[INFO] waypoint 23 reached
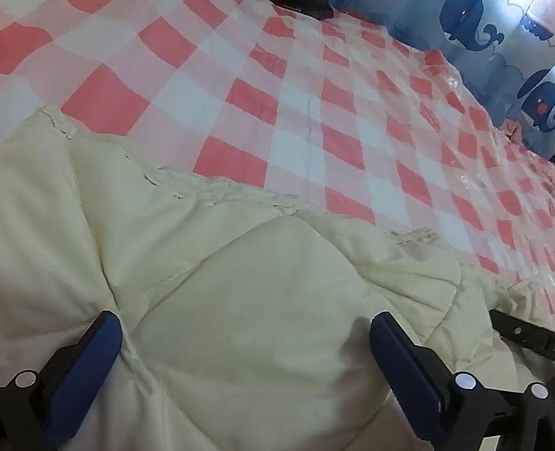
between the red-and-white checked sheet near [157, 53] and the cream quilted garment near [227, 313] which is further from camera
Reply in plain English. My answer is the red-and-white checked sheet.
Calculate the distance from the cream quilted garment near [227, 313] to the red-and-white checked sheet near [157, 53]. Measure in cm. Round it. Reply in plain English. Estimated: 24 cm.
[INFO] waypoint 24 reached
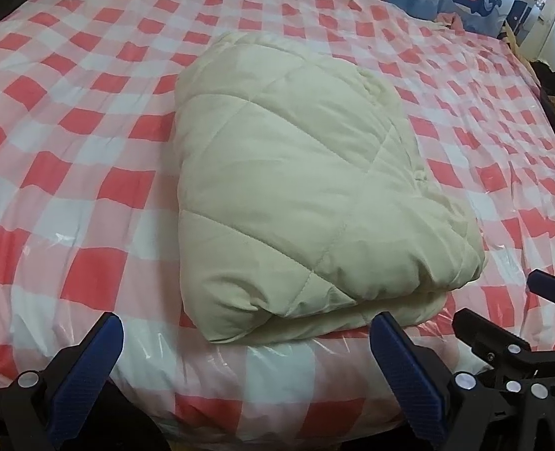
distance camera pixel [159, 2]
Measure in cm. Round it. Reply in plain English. The camera is 56 cm from pixel [159, 2].
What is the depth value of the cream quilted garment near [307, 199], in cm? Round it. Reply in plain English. I'd estimate 17 cm.
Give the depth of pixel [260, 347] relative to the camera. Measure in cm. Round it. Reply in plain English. Roughly 22 cm.
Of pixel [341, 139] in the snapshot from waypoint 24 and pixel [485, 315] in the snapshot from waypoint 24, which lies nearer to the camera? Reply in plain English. Pixel [341, 139] in the snapshot from waypoint 24 sits closer.
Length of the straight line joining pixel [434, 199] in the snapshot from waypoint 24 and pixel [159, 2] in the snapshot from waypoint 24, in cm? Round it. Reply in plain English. Around 73 cm.
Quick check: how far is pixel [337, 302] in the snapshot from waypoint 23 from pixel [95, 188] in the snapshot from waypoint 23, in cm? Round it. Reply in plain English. Best guess: 12 cm.
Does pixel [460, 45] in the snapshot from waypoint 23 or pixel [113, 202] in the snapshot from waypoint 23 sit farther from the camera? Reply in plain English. Pixel [460, 45] in the snapshot from waypoint 23 is farther.
